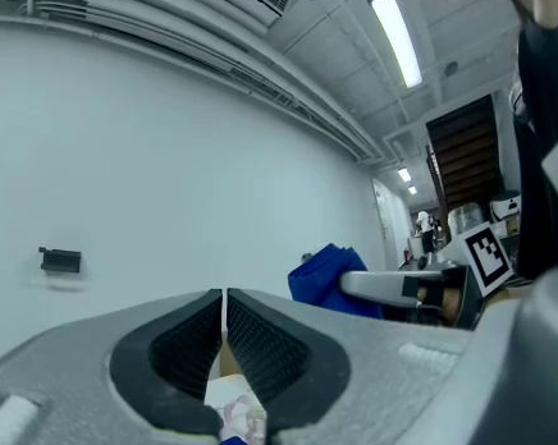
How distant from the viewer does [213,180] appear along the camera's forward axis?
3.954ft

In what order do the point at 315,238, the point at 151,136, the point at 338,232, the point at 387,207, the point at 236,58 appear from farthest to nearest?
1. the point at 387,207
2. the point at 338,232
3. the point at 315,238
4. the point at 236,58
5. the point at 151,136

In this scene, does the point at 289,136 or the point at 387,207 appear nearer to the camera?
the point at 289,136

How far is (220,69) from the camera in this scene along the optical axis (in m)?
1.334

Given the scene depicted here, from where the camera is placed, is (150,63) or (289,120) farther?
(289,120)

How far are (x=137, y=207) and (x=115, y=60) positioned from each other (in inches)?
43.80

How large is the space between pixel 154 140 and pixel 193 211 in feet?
1.684

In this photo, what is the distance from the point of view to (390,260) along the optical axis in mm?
4053

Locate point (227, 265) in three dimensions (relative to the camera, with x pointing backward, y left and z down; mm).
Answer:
(-1181, 314, 275)

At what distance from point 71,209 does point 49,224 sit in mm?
128

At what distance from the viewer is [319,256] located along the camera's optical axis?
23.2cm

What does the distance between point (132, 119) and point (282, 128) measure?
1.517 meters

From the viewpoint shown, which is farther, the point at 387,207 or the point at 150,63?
the point at 387,207

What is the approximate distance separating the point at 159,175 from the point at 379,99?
2.929 metres

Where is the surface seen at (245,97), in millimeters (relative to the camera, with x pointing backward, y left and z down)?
(-1631, 279, -1210)

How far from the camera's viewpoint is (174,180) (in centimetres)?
99.9

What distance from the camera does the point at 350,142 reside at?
2.915m

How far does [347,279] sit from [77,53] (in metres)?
1.791

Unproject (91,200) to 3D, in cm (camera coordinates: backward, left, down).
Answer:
(-64.3, 87.9, -8.2)

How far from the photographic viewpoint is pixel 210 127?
1263 mm

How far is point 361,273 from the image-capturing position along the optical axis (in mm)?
195

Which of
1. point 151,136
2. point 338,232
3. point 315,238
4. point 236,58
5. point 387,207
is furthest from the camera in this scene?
point 387,207

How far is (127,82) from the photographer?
803 mm
